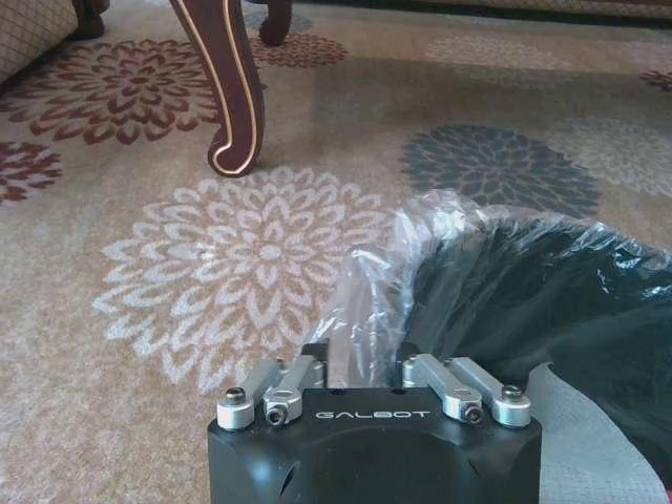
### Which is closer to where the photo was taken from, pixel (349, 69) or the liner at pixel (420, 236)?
the liner at pixel (420, 236)

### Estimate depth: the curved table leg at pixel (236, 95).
around 634 mm

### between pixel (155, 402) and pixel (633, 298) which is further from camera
pixel (155, 402)

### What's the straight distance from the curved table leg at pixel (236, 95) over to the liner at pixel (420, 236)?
around 517 mm

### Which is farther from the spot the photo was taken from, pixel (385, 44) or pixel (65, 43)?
pixel (385, 44)

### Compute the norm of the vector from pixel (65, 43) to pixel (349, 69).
around 768 mm

